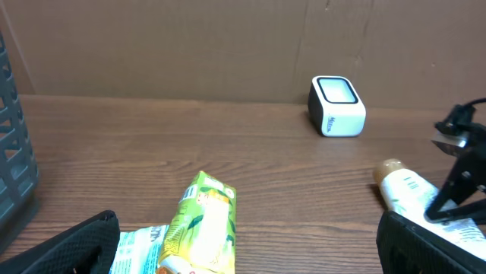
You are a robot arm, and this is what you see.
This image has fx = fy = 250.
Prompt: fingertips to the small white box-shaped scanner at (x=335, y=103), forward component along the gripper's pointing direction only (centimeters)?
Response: About 39.3 centimeters along the axis.

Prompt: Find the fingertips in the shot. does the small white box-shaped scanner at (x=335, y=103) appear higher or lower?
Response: The small white box-shaped scanner at (x=335, y=103) is higher in the shot.

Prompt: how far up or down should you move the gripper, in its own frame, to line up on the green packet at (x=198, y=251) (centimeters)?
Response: Go 11.7 centimeters down.

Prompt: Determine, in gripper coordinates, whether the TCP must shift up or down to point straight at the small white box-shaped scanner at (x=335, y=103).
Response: Move the gripper down.

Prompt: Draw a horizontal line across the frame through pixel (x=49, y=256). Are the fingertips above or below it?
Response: In the frame, the fingertips are above pixel (x=49, y=256).

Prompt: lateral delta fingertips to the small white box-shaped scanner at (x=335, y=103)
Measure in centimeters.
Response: Close to 17.9 centimeters to the right.

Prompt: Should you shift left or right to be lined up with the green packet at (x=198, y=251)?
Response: Left, as far as I can tell.

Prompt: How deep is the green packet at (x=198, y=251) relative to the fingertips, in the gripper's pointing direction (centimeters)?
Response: About 8.3 centimeters, forward only.

